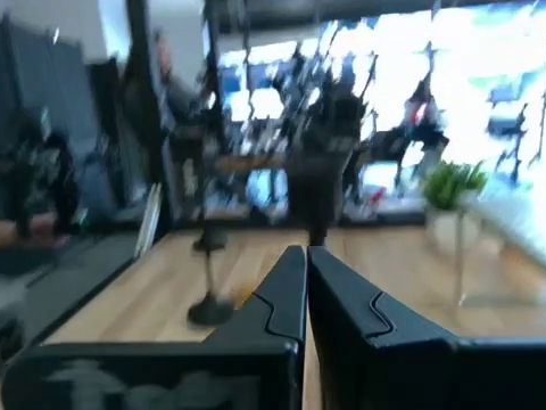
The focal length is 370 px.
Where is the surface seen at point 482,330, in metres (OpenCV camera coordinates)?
(0.232, 0.139, 0.406)

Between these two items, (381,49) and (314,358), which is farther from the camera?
(381,49)

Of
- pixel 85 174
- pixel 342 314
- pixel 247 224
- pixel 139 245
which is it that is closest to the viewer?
pixel 342 314

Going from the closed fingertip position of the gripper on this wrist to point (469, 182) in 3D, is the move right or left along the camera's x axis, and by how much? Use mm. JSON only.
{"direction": "right", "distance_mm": 294}

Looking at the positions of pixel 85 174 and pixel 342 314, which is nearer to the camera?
pixel 342 314

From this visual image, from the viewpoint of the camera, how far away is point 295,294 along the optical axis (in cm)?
7.5

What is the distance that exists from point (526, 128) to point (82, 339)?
334.1 centimetres

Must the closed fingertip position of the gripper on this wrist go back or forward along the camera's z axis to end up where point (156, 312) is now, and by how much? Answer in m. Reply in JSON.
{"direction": "forward", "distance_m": 0.389}

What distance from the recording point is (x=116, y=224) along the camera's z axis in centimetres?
85.8

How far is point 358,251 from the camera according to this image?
0.648 metres

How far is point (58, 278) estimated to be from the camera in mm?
636

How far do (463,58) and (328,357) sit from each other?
10.719 feet

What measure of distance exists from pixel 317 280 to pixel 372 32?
3111mm

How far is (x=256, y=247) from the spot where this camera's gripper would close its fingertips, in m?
0.595

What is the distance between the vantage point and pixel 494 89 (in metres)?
2.808

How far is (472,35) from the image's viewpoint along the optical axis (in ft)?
8.956

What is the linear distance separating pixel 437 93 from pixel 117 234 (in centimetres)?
276.3

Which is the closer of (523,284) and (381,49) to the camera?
(523,284)

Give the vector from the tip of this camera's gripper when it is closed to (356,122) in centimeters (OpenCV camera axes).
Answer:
(11.8, -14.6, 46.7)

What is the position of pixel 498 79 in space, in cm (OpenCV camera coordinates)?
(172.6, -96.1, 278.4)

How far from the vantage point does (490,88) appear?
2.809 meters

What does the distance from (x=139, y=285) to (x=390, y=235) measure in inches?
18.03

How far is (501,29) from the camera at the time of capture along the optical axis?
2.698 m

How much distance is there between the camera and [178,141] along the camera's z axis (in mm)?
773

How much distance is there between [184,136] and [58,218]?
1.156 feet

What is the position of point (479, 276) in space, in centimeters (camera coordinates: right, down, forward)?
(29.4, 10.1, 52.2)

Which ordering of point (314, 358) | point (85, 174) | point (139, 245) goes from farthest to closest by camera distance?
point (85, 174), point (139, 245), point (314, 358)
